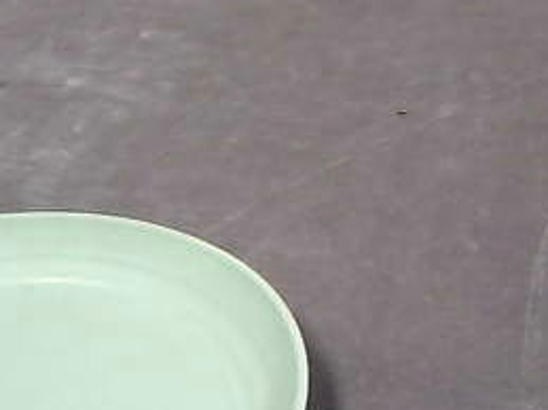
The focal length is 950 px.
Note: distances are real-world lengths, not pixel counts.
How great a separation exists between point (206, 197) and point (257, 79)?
0.14 metres

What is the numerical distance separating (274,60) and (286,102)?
0.06m

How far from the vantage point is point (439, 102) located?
52.9 cm

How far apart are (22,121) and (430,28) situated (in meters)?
0.27

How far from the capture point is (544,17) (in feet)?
2.12

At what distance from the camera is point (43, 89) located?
1.801 ft

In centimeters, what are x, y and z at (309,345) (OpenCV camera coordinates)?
(1.3, 5.1, 34.5)

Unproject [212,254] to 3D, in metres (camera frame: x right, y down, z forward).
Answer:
(-0.023, 0.018, 0.351)

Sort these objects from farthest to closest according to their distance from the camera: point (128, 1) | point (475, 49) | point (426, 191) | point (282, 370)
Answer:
point (128, 1)
point (475, 49)
point (426, 191)
point (282, 370)

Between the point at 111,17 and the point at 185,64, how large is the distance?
100 mm

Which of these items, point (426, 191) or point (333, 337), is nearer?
point (333, 337)

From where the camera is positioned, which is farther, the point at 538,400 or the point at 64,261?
the point at 64,261

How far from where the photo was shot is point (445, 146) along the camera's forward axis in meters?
0.48

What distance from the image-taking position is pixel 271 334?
0.32 metres

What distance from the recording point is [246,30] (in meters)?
0.63

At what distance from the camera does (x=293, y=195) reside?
17.34 inches

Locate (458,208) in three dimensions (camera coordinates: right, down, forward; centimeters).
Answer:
(8.3, 0.1, 42.8)

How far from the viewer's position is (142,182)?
45.3 cm

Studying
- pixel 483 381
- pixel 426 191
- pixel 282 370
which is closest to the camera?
pixel 282 370

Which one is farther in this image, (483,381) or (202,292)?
(202,292)

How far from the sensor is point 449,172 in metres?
0.46

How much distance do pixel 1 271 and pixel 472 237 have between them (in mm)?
194

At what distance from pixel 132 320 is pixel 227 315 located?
0.04 metres
